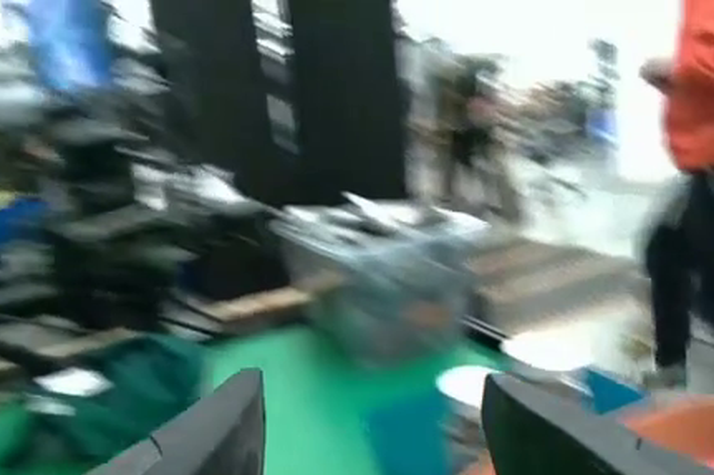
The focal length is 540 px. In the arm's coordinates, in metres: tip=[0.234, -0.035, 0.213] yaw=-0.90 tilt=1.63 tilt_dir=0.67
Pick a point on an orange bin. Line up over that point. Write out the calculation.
Orange bin: pixel (711, 429)
Where the gripper would land: below the picture
Gap right in the picture ≈ 0.212 m
Gap up in the picture ≈ 0.202 m
Picture right, in the arm's axes = (cos(yaw), sin(yaw)) = (cos(-0.90), sin(-0.90)) = (0.622, -0.783)
Picture up, in the arm's axes = (-sin(yaw), cos(yaw)) = (0.783, 0.622)
Move = gap right × picture right + gap up × picture up = 0.212 × (0.622, -0.783) + 0.202 × (0.783, 0.622) = (0.290, -0.040) m
Goal = tip + move = (0.234, -0.035) + (0.290, -0.040) = (0.524, -0.075) m
Distance to move = √(0.290² + (-0.040)²) = 0.293 m
Lined up before moving (within 0.02 m)? 0.293 ≥ 0.02, so no
